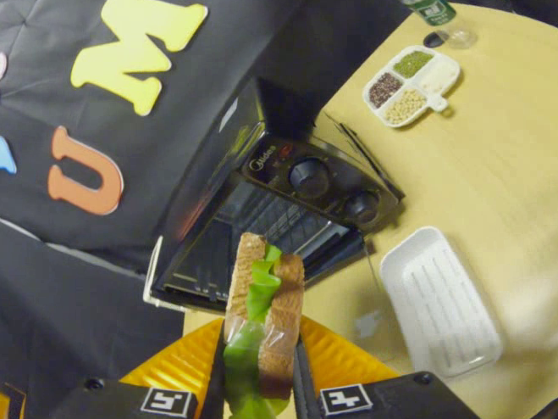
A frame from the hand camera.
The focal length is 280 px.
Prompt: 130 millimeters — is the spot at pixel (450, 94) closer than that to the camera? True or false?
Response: False

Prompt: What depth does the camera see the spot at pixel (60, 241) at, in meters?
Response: Measured from the camera, the spot at pixel (60, 241) is 0.836 meters away.

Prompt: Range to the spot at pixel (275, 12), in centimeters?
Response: From the lens, the spot at pixel (275, 12) is about 44.2 centimeters away.

